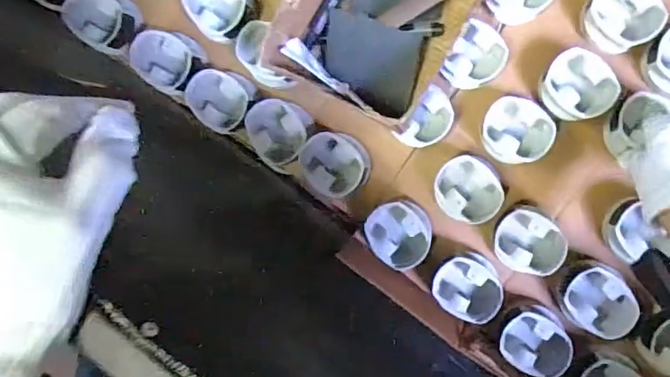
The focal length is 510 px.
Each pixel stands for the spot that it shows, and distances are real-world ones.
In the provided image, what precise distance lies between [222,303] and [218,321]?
15mm

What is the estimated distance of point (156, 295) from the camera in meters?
0.404

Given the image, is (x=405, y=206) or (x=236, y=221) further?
(x=405, y=206)

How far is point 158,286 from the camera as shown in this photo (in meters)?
0.409

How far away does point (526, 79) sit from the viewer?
0.578 m

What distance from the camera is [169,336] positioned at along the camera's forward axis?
39.8 cm

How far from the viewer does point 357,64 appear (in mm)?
534

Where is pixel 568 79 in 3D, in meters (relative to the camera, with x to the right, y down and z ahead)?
(0.267, -0.124, 0.557)

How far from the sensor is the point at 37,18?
2.256 feet

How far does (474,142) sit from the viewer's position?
604 mm

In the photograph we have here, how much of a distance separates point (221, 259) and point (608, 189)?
0.428 m

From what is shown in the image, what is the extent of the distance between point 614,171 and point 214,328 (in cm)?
45.3

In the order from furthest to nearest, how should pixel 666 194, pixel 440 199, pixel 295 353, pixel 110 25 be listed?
1. pixel 110 25
2. pixel 440 199
3. pixel 295 353
4. pixel 666 194

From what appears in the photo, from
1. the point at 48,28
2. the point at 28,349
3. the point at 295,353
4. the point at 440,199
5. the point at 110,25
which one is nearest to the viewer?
the point at 28,349

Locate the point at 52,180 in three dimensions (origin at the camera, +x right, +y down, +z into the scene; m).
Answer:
(-0.124, -0.004, 0.234)

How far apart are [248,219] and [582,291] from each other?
376 mm

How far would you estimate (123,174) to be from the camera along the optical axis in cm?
25.4

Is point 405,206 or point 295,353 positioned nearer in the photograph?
point 295,353

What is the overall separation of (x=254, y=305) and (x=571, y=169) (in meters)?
0.383

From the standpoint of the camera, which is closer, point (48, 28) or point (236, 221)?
point (236, 221)

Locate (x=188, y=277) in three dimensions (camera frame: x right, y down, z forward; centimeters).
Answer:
(-12.3, 7.4, 44.2)

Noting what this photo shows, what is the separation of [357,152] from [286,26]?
0.526ft

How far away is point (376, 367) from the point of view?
0.537 metres
